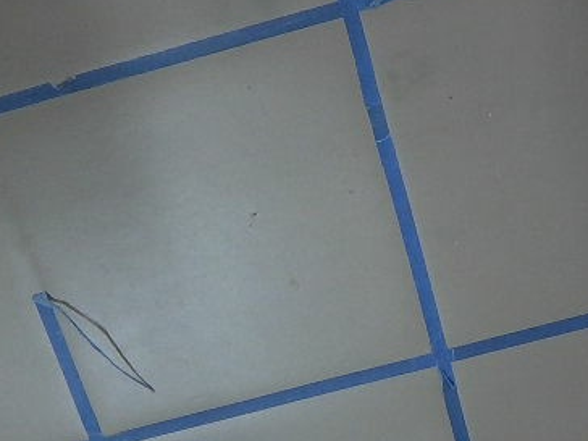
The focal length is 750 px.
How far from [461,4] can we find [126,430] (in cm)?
36.5

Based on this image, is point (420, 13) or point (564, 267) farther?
point (564, 267)

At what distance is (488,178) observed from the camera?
1.548 ft

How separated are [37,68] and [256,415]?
269mm

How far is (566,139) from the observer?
0.460 m

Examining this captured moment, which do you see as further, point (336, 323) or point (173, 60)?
point (336, 323)

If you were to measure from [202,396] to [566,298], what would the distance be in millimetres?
256

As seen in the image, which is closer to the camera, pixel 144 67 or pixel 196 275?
pixel 144 67

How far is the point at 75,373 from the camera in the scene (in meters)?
0.536

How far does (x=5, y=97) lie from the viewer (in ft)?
1.602

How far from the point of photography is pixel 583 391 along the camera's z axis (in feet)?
1.656

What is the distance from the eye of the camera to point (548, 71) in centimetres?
45.0

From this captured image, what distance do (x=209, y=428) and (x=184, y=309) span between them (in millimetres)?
89

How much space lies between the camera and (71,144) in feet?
1.615

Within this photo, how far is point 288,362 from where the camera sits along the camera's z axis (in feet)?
1.702

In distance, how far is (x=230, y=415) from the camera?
53.4 cm

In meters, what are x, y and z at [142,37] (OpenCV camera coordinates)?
(-0.092, -0.112, 0.470)

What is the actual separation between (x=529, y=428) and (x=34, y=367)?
342 mm

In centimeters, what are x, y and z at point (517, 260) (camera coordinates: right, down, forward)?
(14.7, 2.7, 48.4)

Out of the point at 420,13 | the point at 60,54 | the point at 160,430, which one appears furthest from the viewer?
the point at 160,430

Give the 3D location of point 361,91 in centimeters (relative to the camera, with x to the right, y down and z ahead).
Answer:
(4.2, -8.1, 46.5)

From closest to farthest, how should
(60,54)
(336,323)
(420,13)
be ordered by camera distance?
(420,13) < (60,54) < (336,323)

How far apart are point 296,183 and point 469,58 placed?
0.441 feet
